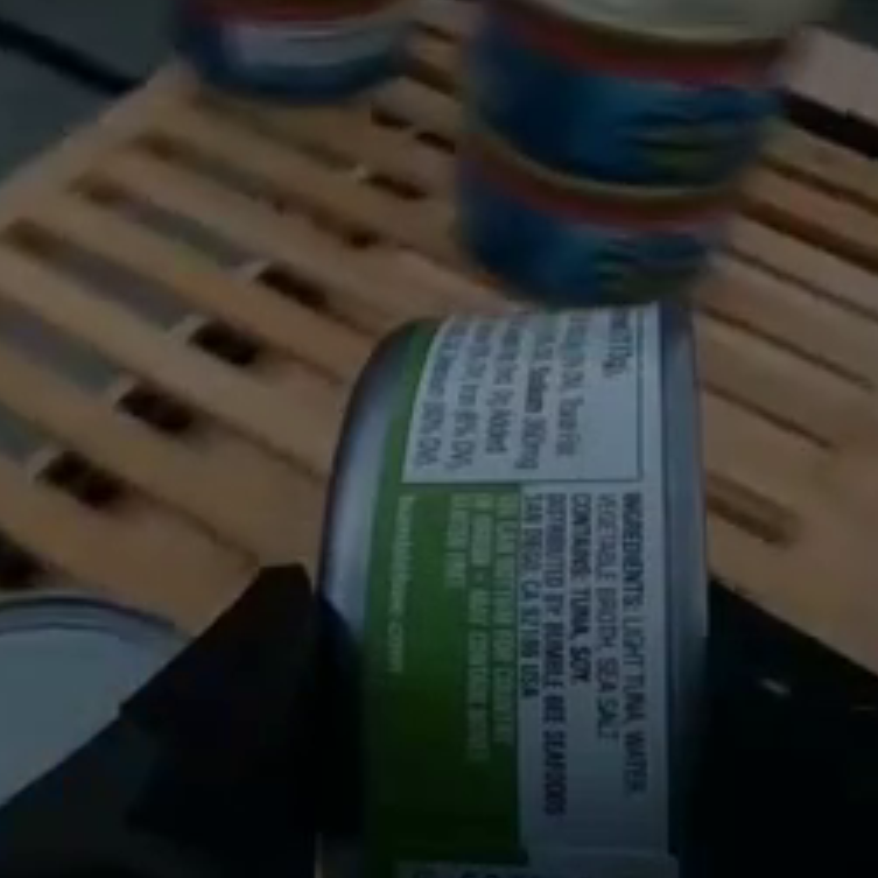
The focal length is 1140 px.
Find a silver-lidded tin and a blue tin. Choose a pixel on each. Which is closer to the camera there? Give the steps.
Silver-lidded tin: pixel (512, 543), depth: about 9.3 cm
Blue tin: pixel (295, 43), depth: about 56.7 cm
Compare the depths: 9.3 < 56.7
Closer to the camera: silver-lidded tin
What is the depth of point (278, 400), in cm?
49.4
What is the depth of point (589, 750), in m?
0.087
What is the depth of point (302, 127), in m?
0.592
